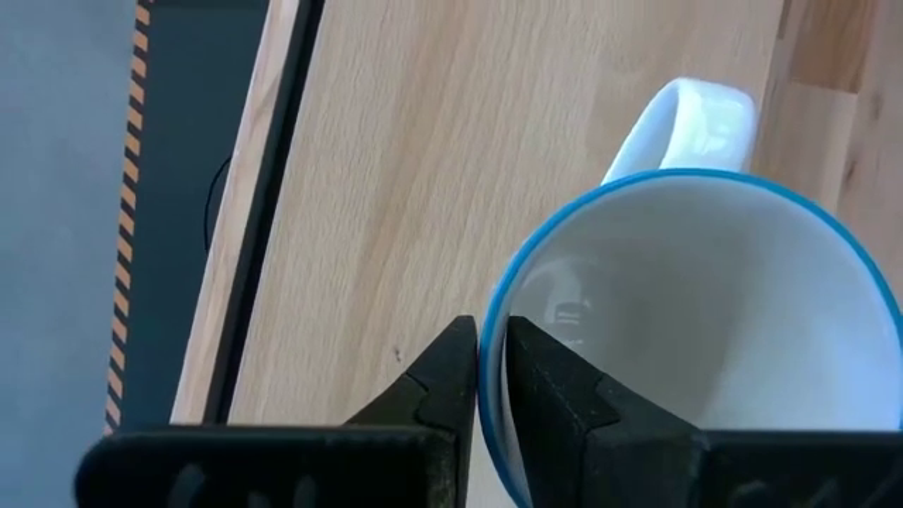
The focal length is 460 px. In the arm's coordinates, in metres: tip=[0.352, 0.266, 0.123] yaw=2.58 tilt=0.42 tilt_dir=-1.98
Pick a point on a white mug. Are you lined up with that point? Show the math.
White mug: pixel (693, 325)
Where the gripper would land: (493, 316)
Gap right in the image ≈ 0.055 m
Gap up in the image ≈ 0.001 m
Image right, in the arm's axes = (cos(yaw), sin(yaw)) = (cos(2.58), sin(2.58)) = (-0.846, 0.533)
Image up, in the arm's axes = (-sin(yaw), cos(yaw)) = (-0.533, -0.846)
Move = gap right × image right + gap up × image up = 0.055 × (-0.846, 0.533) + 0.001 × (-0.533, -0.846) = (-0.047, 0.028) m
New position = tip + move = (0.352, 0.266) + (-0.047, 0.028) = (0.305, 0.294) m
Distance to move = √((-0.047)² + 0.028²) = 0.055 m
Lined up (within 0.02 m)? 0.055 ≥ 0.02, so no
